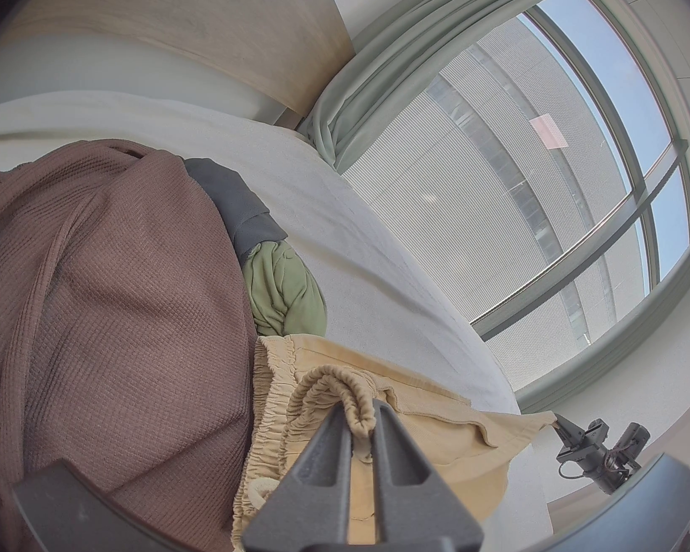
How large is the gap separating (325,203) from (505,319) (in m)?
1.283

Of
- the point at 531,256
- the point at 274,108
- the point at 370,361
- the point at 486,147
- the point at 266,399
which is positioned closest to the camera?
the point at 266,399

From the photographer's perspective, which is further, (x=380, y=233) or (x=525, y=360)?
(x=525, y=360)

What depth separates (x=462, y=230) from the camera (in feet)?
3.656

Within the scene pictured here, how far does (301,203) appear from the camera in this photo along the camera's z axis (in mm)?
447

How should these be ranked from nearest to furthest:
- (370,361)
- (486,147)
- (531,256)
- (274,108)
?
1. (370,361)
2. (274,108)
3. (486,147)
4. (531,256)

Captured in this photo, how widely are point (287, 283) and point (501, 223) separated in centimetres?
129.8

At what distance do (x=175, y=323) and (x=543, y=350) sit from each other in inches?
74.16

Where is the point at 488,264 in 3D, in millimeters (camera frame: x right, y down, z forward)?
(861, -78, 1153)

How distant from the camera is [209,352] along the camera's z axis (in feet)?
0.400

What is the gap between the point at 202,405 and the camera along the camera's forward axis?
0.317ft

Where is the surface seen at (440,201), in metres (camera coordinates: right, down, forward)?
(0.508, -0.409, 1.082)

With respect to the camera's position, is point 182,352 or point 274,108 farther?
point 274,108

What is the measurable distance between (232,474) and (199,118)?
1.841ft

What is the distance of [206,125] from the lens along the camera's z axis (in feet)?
1.152

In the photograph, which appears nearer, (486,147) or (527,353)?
(486,147)

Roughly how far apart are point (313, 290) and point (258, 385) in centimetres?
11.7

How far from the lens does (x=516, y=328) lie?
1.139 meters

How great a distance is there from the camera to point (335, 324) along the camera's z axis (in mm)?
287

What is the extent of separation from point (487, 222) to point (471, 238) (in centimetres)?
13.1

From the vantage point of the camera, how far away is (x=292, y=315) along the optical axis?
20.0 centimetres

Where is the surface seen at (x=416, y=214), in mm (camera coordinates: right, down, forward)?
(389, -340, 1136)

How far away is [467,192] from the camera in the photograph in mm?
1031
